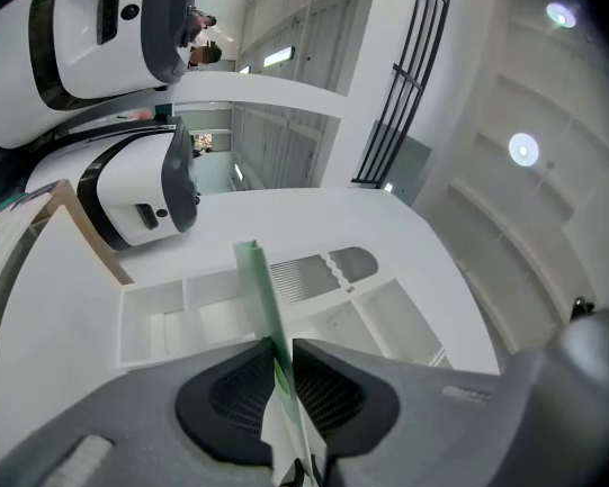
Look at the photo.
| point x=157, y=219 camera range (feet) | 2.2 |
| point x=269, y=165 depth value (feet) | 10.5 |
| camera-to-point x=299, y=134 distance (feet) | 7.3 |
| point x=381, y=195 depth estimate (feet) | 8.2 |
